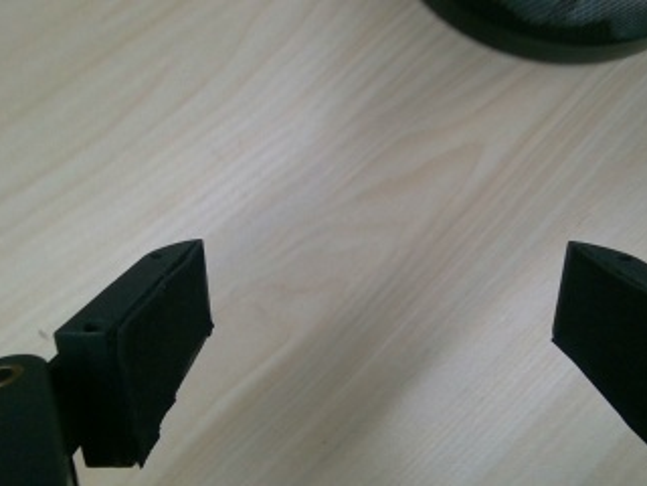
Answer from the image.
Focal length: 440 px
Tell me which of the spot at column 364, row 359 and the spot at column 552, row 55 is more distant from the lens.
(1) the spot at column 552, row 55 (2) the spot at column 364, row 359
1

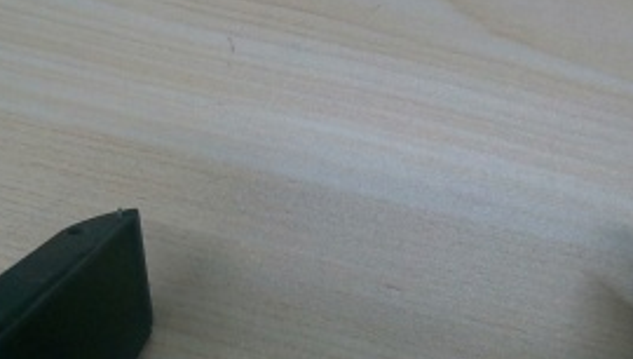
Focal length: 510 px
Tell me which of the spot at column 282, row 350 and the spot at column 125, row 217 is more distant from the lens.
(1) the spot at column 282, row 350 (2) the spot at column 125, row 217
1

